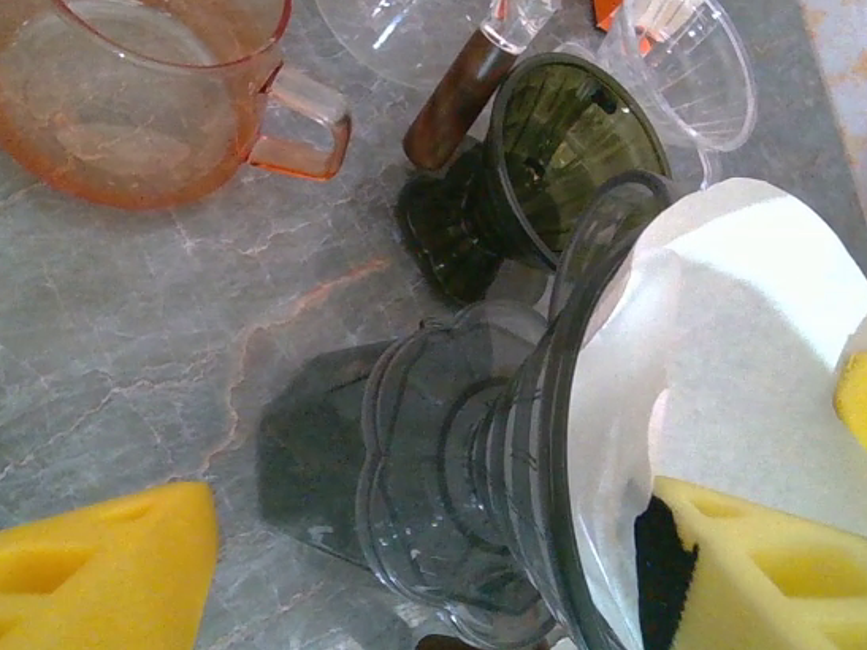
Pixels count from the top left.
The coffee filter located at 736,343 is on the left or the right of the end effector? Right
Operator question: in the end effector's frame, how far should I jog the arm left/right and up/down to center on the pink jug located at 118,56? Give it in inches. Left: 3.2 in; up: 2.1 in
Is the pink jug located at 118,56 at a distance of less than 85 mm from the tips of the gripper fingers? Nope
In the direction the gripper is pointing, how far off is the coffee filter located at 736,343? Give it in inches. 1.4 in
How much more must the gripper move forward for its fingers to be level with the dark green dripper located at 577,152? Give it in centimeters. 23.3 cm
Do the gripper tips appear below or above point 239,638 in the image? Above
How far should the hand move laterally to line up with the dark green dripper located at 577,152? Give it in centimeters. Right: 7.7 cm
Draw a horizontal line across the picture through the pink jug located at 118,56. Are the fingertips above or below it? Below
